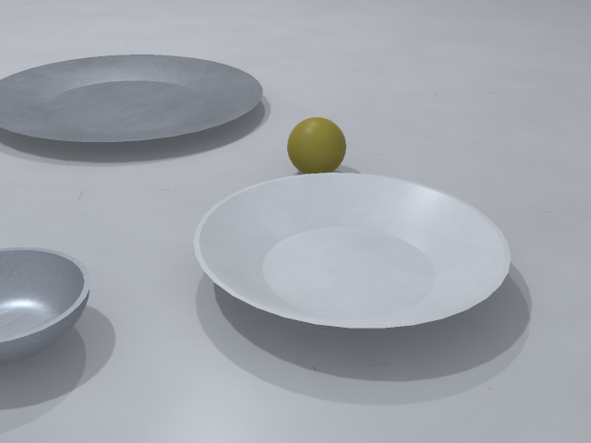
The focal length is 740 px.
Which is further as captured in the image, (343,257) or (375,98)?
(375,98)

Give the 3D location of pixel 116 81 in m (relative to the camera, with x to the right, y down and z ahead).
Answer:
(-0.175, -0.137, 0.722)

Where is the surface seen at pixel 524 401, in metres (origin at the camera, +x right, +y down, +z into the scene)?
(0.102, 0.080, 0.329)

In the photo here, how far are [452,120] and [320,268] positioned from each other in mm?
290

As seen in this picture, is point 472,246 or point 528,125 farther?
point 528,125

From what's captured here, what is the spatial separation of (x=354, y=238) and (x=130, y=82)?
36.4 centimetres

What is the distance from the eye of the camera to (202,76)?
722 mm

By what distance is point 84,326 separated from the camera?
0.372 m

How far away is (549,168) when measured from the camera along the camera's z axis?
1.845ft

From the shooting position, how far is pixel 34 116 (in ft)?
2.030

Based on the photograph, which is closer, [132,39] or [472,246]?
[472,246]

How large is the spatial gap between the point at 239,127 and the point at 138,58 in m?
0.194

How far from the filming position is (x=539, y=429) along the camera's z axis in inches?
12.33

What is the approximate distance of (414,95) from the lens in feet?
2.343

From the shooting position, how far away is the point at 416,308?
1.247 feet

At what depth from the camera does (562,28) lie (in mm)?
982

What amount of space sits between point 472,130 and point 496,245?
24.5cm
